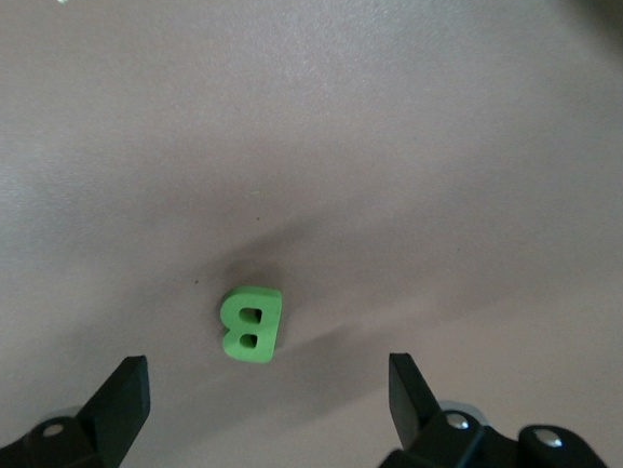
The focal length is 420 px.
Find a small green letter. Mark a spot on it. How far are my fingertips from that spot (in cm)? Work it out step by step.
Where the fingertips would meet: at (268, 362), depth ≈ 16.4 cm
Small green letter: at (252, 308), depth ≈ 17.8 cm
Ahead = object depth - fingertip depth = 17.8 - 16.4 = 1.4 cm
Right of the fingertips ≈ -0.8 cm
Down from the fingertips ≈ -1.8 cm
Total distance = √(ahead² + right² + down²) = √(1.4² + (-0.8)² + (-1.8)²) = 2.4 cm
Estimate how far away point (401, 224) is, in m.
0.18
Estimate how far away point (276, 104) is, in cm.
16.1
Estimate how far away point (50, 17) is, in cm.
15.0
